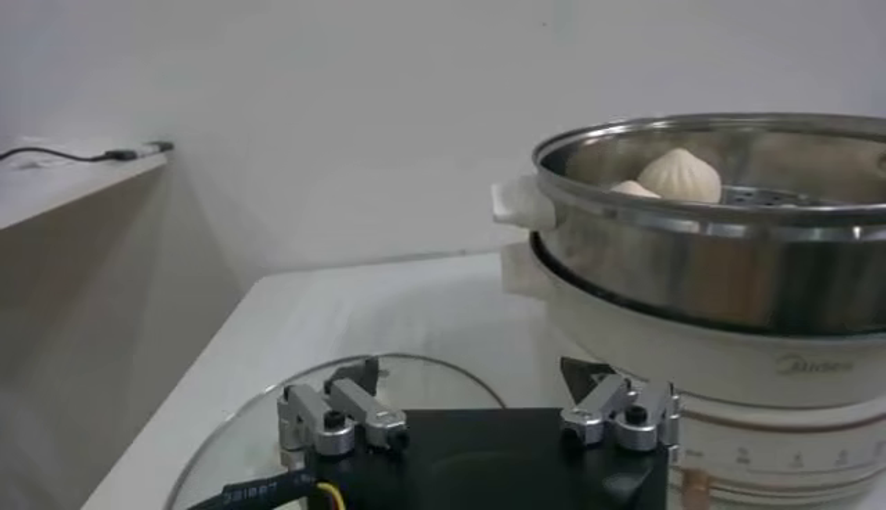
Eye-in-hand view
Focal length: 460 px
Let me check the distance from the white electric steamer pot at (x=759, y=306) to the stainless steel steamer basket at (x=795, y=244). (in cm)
3.9
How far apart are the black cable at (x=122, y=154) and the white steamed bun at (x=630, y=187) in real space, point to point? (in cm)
63.5
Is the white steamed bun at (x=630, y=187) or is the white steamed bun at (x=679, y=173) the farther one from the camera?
white steamed bun at (x=679, y=173)
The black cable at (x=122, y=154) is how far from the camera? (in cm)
60.2
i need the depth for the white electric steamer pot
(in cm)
24.2
